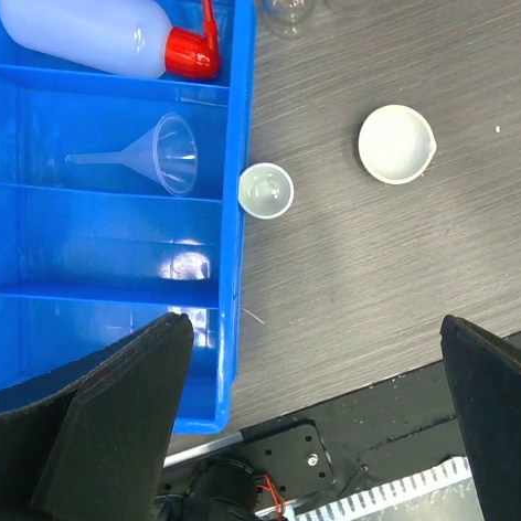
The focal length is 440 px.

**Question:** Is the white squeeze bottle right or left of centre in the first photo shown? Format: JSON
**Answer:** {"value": "left"}

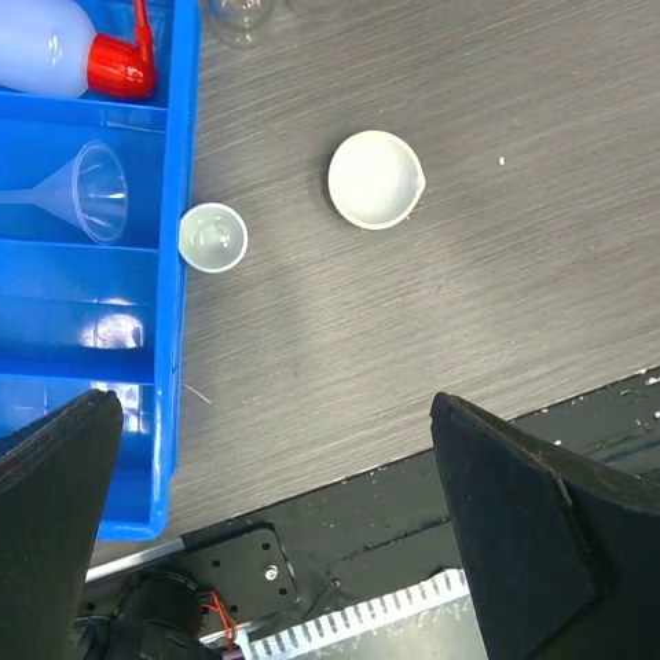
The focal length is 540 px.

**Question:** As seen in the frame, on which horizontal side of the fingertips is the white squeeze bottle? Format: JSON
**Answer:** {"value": "left"}

